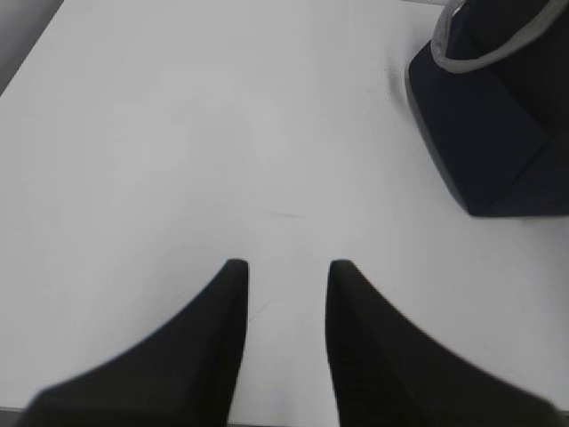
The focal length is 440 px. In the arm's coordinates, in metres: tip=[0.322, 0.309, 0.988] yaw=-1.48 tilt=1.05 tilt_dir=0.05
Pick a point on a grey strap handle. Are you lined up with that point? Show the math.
Grey strap handle: at (481, 62)
Going straight down, the gripper lands: below the picture
Gap right in the picture ≈ 0.181 m
Gap up in the picture ≈ 0.302 m
Picture right, in the arm's axes = (cos(yaw), sin(yaw)) = (cos(-1.48), sin(-1.48)) = (0.091, -0.996)
Picture up, in the arm's axes = (-sin(yaw), cos(yaw)) = (0.996, 0.091)
Move = gap right × picture right + gap up × picture up = 0.181 × (0.091, -0.996) + 0.302 × (0.996, 0.091) = (0.317, -0.153) m
New position = tip + move = (0.322, 0.309) + (0.317, -0.153) = (0.639, 0.156) m
Length of the move = √(0.317² + (-0.153)²) = 0.352 m
Lined up (within 0.02 m)? 0.352 ≥ 0.02, so no
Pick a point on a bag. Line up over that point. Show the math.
Bag: at (492, 102)
Going straight down, the gripper lands: below the picture
Gap right in the picture ≈ 0.191 m
Gap up in the picture ≈ 0.271 m
Picture right, in the arm's axes = (cos(yaw), sin(yaw)) = (cos(-1.48), sin(-1.48)) = (0.091, -0.996)
Picture up, in the arm's axes = (-sin(yaw), cos(yaw)) = (0.996, 0.091)
Move = gap right × picture right + gap up × picture up = 0.191 × (0.091, -0.996) + 0.271 × (0.996, 0.091) = (0.287, -0.166) m
New position = tip + move = (0.322, 0.309) + (0.287, -0.166) = (0.609, 0.143) m
Length of the move = √(0.287² + (-0.166)²) = 0.332 m
Lined up before the move (within 0.02 m)? 0.332 ≥ 0.02, so no
